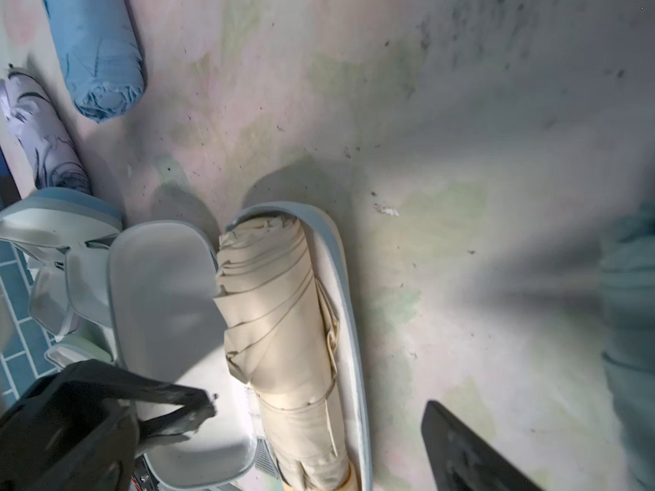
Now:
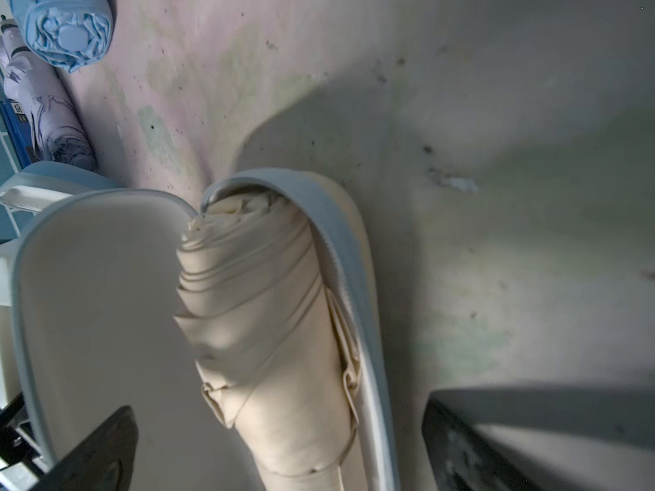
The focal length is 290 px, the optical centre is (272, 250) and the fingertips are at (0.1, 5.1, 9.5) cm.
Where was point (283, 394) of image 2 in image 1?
[292, 343]
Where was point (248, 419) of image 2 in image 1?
[266, 365]
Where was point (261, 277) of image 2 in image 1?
[280, 265]
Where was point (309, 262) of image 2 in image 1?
[306, 258]
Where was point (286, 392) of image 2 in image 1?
[293, 342]
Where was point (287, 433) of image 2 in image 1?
[293, 372]
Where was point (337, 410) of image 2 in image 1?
[323, 361]
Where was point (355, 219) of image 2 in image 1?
[336, 232]
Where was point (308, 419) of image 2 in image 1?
[307, 361]
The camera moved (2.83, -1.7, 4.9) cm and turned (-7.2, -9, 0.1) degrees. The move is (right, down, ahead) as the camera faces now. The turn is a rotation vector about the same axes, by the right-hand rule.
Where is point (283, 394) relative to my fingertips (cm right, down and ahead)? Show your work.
Same point in image 1: (292, 343)
Lens distortion: small
With the camera's turn undone = (292, 343) rotated by (7.2, 9, -0.1) degrees = (337, 306)
Shift in y = 306 - 394 = -88 px
Pixels from centre = 306 - 250 = 56 px
Depth = (focal length * move down - pixels from centre * move ahead) / shift = (290 * (-1.7) - 56 * 4.9) / (-88) = (-493 - 274.4) / (-88) = -767.4 / (-88) = 8.7 cm
Right of the camera ~ 0.3 cm
Down from the camera ~ 4.0 cm
From the fingertips = (right, down, depth) - fingertips = (0.3, 4.0, 8.7) - (0.1, 5.1, 9.5) = (0.2, -1.1, -0.8) cm
Between the fingers? maybe
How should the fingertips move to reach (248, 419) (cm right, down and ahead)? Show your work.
Same point in image 1: (266, 365)
Lens distortion: small
With the camera's turn undone = (266, 365) rotated by (7.2, 9, -0.1) degrees = (311, 325)
Shift in y = 325 - 419 = -94 px
Pixels from centre = 325 - 250 = 75 px
Depth = (focal length * move down - pixels from centre * move ahead) / shift = (290 * (-1.7) - 75 * 4.9) / (-94) = (-493 - 367.5) / (-94) = -860.5 / (-94) = 9.2 cm
Right of the camera ~ -0.8 cm
Down from the camera ~ 5.0 cm
From the fingertips = (right, down, depth) - fingertips = (-0.8, 5.0, 9.2) - (0.1, 5.1, 9.5) = (-0.9, -0.1, -0.3) cm
Between the fingers? yes
